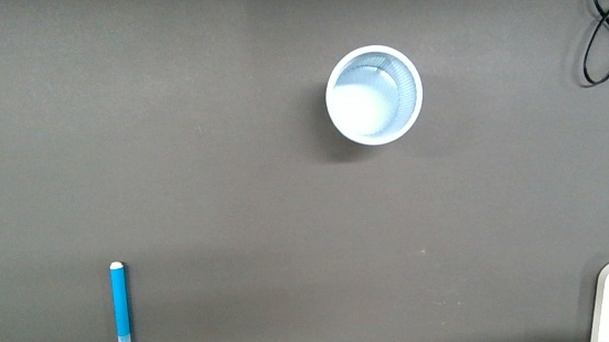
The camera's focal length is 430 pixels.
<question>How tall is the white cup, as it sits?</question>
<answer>Its top is 0.092 metres up.</answer>
